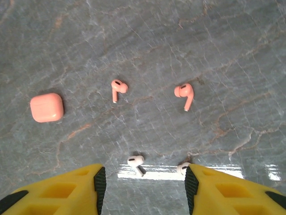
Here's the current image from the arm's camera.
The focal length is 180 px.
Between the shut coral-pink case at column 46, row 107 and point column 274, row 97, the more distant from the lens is the shut coral-pink case at column 46, row 107.
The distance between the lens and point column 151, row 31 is 22 centimetres.
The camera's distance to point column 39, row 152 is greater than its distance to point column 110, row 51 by 7 centimetres.
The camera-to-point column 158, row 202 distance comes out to 24 centimetres.
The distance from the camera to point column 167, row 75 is 22 centimetres.
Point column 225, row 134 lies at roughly 20 centimetres from the camera.
